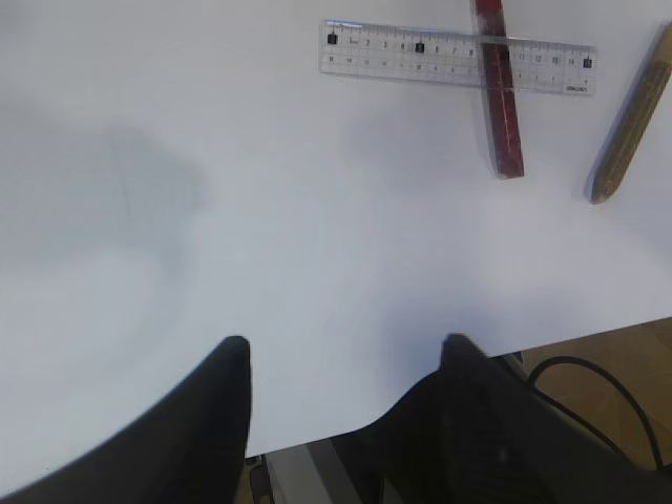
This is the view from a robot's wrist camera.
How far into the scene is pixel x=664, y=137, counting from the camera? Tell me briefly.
348 mm, roughly.

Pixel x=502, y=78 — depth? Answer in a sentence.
Pixel x=502, y=78 sits about 308 mm away.

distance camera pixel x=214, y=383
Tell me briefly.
Somewhere near 94 mm.

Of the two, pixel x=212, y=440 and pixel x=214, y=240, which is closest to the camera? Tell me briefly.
Pixel x=212, y=440.

